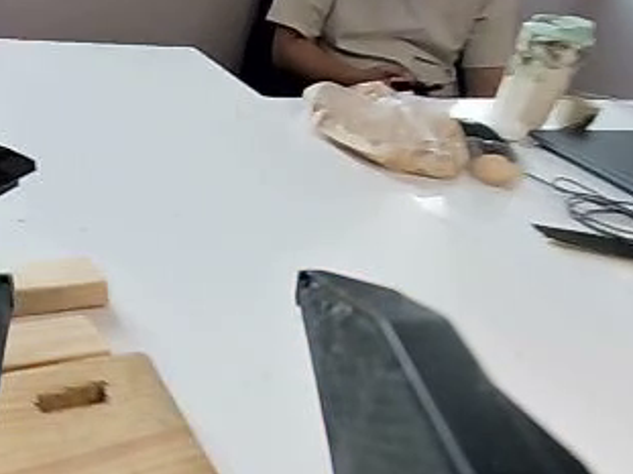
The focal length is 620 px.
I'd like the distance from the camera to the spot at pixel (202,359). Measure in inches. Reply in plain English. The estimated depth of the spot at pixel (202,359) from the camera is 14.6 inches.
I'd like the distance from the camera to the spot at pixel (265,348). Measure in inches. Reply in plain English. The estimated depth of the spot at pixel (265,348) from the camera is 15.6 inches.
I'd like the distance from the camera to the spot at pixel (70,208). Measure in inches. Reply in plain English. The estimated depth of the spot at pixel (70,208) from the camera is 18.5 inches.
